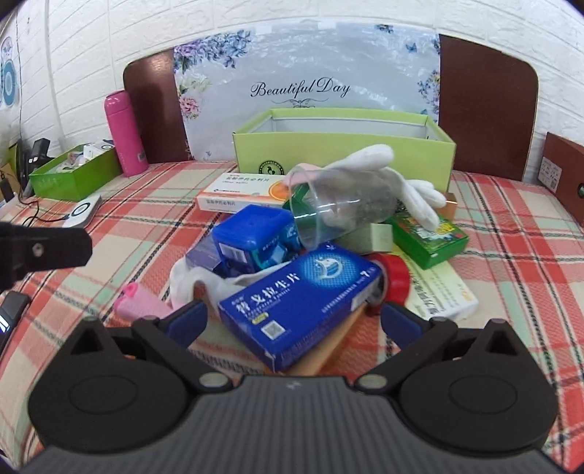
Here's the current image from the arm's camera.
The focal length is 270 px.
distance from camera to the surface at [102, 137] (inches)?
23.0 inches
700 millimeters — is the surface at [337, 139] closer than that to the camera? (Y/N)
Y
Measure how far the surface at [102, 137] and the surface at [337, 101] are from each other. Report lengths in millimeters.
634 millimeters
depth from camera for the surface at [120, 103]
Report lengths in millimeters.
433 millimeters
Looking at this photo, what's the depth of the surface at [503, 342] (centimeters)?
6.5 centimeters
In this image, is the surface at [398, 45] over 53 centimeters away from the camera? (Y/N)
N
